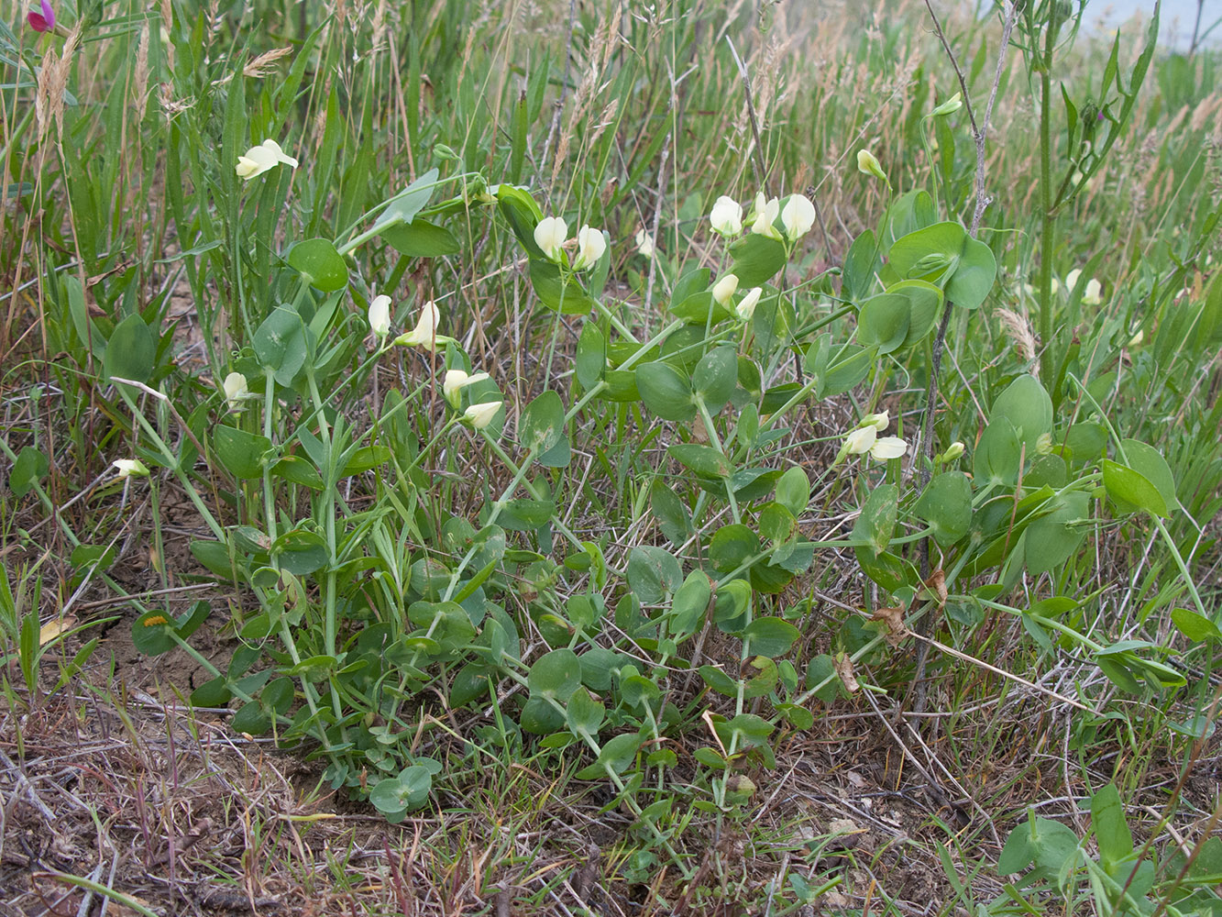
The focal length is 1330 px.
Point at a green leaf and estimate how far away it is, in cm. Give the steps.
Position in the image: (946, 262)
Opposite edges: (895, 241), (993, 281)
Apparent size = sqrt((993 - 895)^2 + (281 - 241)^2) = 106 px
True size ≈ 4.0 cm
Depth = focal length * true size / apparent size = 1330 * 4.0 / 106 = 50.2 cm
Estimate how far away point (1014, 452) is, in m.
0.50
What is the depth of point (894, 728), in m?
0.54
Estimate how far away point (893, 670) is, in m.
0.55
